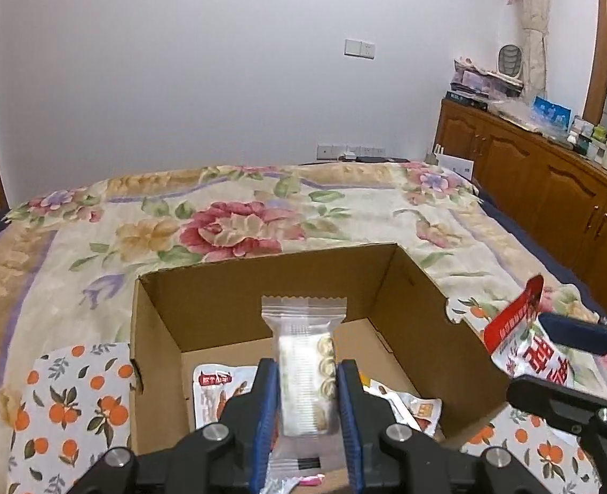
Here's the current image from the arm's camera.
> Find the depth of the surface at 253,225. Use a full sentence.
From the lens, the surface at 253,225 is about 0.72 m away.
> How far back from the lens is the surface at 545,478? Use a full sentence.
Looking through the camera, the surface at 545,478 is about 0.24 m away.
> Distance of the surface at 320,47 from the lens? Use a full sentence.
Seen from the camera, the surface at 320,47 lies at a depth of 1.47 m.
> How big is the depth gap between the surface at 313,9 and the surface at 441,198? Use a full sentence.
The camera's distance to the surface at 313,9 is greater than its distance to the surface at 441,198 by 0.40 m.
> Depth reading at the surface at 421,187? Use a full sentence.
From the lens, the surface at 421,187 is about 0.98 m away.
